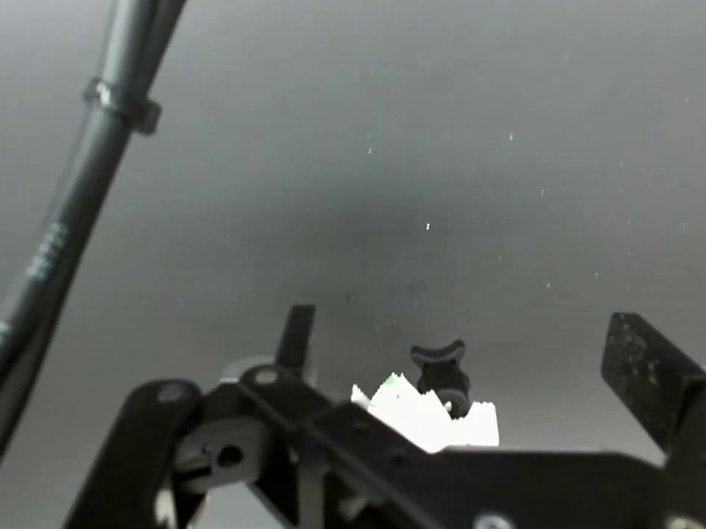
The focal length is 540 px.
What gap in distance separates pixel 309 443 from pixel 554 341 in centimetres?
50.1

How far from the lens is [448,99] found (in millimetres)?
452

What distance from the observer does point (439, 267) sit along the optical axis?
1.688ft

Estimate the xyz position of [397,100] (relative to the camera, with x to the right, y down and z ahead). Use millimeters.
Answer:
(38, -138, 454)

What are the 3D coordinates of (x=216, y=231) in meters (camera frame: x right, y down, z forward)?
(-0.127, -0.031, 0.506)

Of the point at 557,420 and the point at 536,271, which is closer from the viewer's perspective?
the point at 536,271

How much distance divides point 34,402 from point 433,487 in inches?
25.08

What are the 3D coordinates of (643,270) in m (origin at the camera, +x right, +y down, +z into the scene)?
(0.277, 0.005, 0.509)

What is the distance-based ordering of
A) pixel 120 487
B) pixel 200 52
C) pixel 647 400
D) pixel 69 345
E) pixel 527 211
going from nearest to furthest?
1. pixel 120 487
2. pixel 647 400
3. pixel 200 52
4. pixel 527 211
5. pixel 69 345

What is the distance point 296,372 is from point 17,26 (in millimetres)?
457

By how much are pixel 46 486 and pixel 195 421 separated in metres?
0.671

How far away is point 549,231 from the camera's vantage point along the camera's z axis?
49.6cm

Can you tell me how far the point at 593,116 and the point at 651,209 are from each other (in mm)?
106

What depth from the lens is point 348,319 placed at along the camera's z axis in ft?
1.773

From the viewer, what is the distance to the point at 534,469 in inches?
3.56

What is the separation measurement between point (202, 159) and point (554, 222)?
0.323 m

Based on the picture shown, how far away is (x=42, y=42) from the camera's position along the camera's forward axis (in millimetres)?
442

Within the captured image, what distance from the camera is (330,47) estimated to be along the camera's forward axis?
43.8 centimetres

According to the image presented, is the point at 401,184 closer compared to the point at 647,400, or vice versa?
the point at 647,400

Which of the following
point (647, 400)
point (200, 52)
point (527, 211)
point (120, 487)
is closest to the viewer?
point (120, 487)

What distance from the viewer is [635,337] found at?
0.142 meters

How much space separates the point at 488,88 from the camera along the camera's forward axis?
0.448 metres

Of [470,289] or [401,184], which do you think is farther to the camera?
[470,289]
